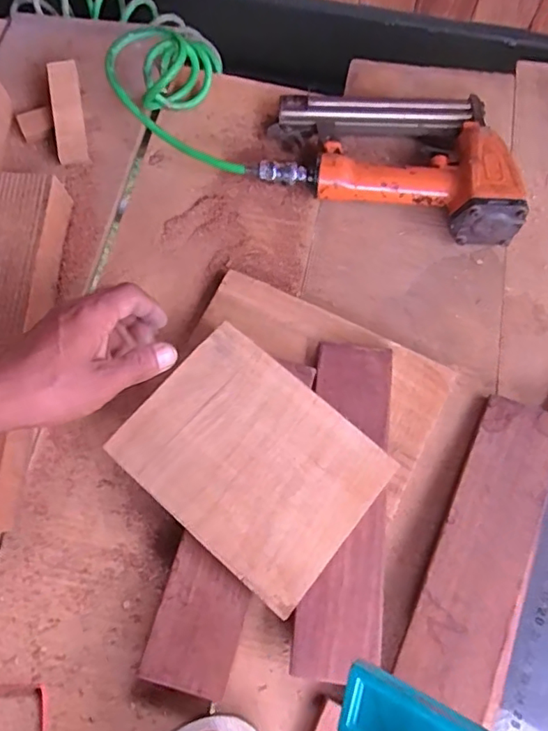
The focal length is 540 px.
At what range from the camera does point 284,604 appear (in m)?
0.394

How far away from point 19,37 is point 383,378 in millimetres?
586

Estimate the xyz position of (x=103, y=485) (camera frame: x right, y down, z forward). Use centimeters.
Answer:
(-14.4, 10.2, 46.1)

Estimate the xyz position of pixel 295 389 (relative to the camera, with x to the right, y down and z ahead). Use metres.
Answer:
(0.017, 0.020, 0.447)

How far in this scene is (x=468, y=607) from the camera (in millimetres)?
399

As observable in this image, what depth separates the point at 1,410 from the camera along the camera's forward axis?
342 mm

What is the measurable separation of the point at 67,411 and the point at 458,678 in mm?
324

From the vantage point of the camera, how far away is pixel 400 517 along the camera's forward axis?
45.0cm

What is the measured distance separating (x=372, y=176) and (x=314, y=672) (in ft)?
1.384

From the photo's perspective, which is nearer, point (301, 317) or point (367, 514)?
point (367, 514)

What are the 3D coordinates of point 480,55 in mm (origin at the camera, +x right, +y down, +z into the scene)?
(253, -381, 670)

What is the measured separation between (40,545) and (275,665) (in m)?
0.210

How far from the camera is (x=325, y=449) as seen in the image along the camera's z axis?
432 mm

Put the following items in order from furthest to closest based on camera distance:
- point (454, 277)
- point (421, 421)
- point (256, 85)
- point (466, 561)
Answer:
point (256, 85) → point (454, 277) → point (421, 421) → point (466, 561)

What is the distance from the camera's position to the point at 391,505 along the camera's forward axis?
439mm

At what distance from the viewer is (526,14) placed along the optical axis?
590 mm

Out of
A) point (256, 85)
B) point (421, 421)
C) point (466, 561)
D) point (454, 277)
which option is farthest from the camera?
point (256, 85)

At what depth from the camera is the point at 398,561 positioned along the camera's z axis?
1.441 ft

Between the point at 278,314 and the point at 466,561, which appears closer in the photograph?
the point at 466,561

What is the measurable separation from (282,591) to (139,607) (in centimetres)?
11.9

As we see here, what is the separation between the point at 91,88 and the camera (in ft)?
1.932

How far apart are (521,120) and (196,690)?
614 mm

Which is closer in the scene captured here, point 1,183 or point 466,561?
point 466,561
